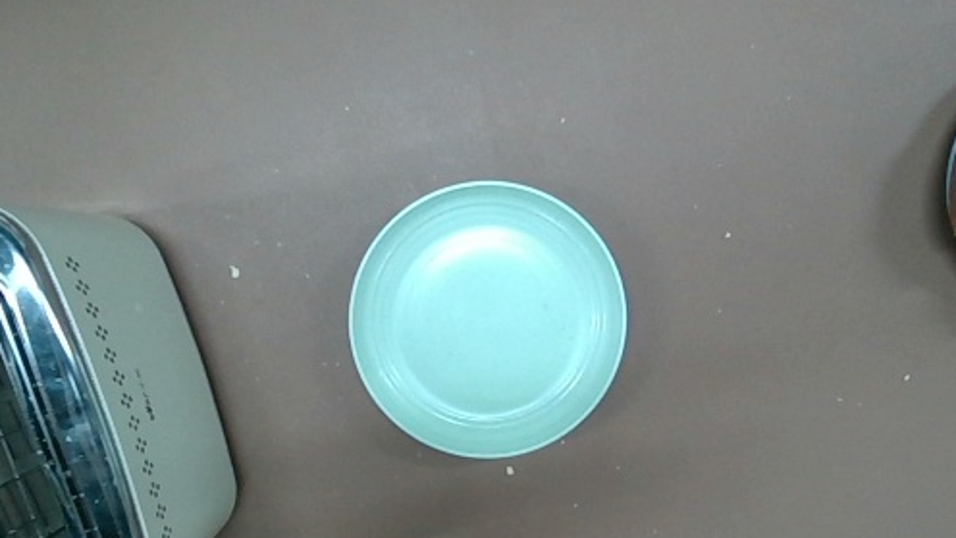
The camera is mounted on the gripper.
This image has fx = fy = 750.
For the mint plate at (488, 319), the width is 199 mm.
The photo places the mint plate at (488, 319) at a depth of 553 mm.
